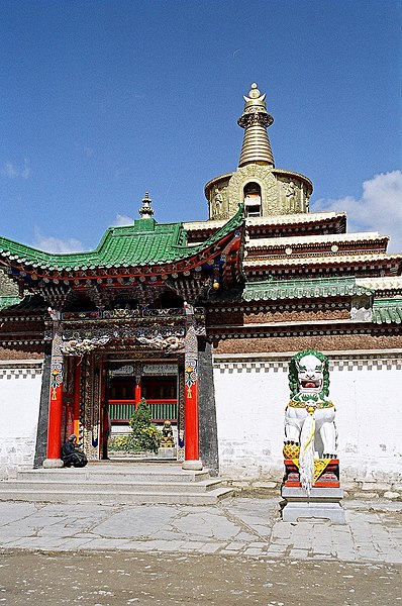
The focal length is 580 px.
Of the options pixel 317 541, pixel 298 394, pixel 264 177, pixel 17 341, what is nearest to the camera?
pixel 317 541

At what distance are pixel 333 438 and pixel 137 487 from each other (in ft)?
17.3

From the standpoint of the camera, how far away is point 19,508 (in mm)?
12547

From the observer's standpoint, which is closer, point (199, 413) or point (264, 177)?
point (199, 413)

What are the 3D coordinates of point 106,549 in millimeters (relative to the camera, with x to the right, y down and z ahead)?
(-1350, 3531, 8289)

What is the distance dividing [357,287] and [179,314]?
16.0 feet

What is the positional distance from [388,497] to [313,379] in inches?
197

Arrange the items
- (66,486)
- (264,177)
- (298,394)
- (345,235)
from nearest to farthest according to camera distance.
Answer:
(298,394) → (66,486) → (345,235) → (264,177)

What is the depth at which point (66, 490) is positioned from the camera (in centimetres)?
1405

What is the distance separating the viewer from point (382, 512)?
12.0m

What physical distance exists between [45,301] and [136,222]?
3851 millimetres

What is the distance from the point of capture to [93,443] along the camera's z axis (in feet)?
57.4

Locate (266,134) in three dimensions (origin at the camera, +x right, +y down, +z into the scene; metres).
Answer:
(3.39, -8.75, 30.16)

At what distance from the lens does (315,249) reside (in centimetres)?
2158

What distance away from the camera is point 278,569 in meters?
7.24

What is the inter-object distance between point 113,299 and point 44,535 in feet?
26.5

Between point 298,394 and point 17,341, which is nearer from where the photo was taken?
point 298,394

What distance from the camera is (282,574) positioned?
6984 millimetres

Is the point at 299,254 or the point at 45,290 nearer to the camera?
the point at 45,290

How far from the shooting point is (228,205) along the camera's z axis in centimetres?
2661

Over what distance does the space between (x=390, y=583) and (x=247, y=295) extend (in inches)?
395

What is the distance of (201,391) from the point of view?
51.8ft

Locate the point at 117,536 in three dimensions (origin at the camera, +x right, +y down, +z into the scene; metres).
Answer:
(-1.33, 3.73, 9.26)
